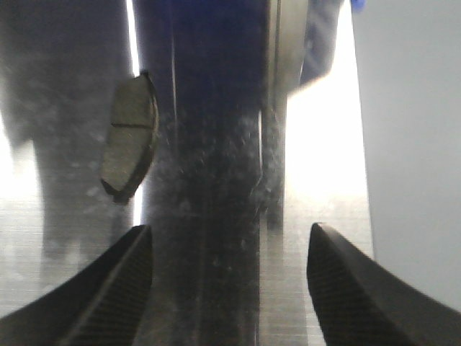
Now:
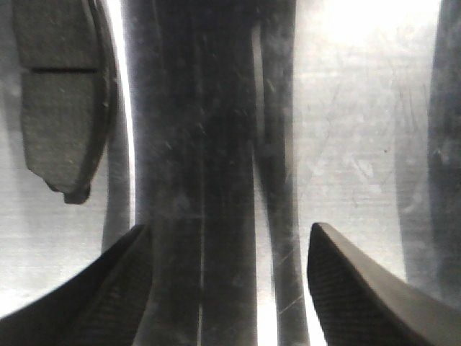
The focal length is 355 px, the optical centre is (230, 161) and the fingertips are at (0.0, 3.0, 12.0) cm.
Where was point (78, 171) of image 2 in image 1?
[128, 178]
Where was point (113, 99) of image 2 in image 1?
[154, 145]
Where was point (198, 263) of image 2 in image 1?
[192, 248]
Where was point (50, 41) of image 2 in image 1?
[128, 112]
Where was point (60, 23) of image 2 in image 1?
[135, 104]
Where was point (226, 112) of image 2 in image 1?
[217, 154]
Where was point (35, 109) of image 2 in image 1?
[112, 144]
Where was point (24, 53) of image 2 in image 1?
[113, 117]
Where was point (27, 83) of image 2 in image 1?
[111, 132]
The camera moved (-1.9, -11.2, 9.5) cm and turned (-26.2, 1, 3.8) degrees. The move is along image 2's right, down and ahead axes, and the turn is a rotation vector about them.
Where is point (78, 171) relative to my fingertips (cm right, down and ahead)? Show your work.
Same point in image 1: (128, 178)
Lens distortion: small
Without the rotation = (128, 178) rotated by (26.2, -1, -3.8) degrees = (108, 15)
Shift in y = 15 - 171 = -156 px
Pixels from centre = 15 - 161 = -146 px
Depth = (focal length · move down - pixels from centre · move ahead) / shift = (355 · (-11.2) - (-146) · 9.5) / (-156) = (-3976 - (-1387)) / (-156) = -2589 / (-156) = 16.6 cm
Right of the camera = (x - centre x) · depth / focal length = (78 - 230) · 16.6 / 355 = -7.1 cm
Down from the camera = (y - centre y) · depth / focal length = (171 - 161) · 16.6 / 355 = 0.5 cm
From the fingertips = (right, down, depth) - fingertips = (-7.1, 0.5, 16.6) - (0.0, 3.0, 12.0) = (-7.1, -2.5, 4.6) cm
Between the fingers? no
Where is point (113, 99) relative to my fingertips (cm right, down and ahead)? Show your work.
Same point in image 1: (154, 145)
Lens distortion: small
Without the rotation = (154, 145) rotated by (26.2, -1, -3.8) degrees = (130, -28)
Shift in y = -28 - 99 = -127 px
Pixels from centre = -28 - 161 = -189 px
Depth = (focal length · move down - pixels from centre · move ahead) / shift = (355 · (-11.2) - (-189) · 9.5) / (-127) = (-3976 - (-1795.5)) / (-127) = -2180.5 / (-127) = 17.2 cm
Right of the camera = (x - centre x) · depth / focal length = (113 - 230) · 17.2 / 355 = -5.7 cm
Down from the camera = (y - centre y) · depth / focal length = (99 - 161) · 17.2 / 355 = -3.0 cm
From the fingertips = (right, down, depth) - fingertips = (-5.7, -3.0, 17.2) - (0.0, 3.0, 12.0) = (-5.7, -6.0, 5.2) cm
Between the fingers? no
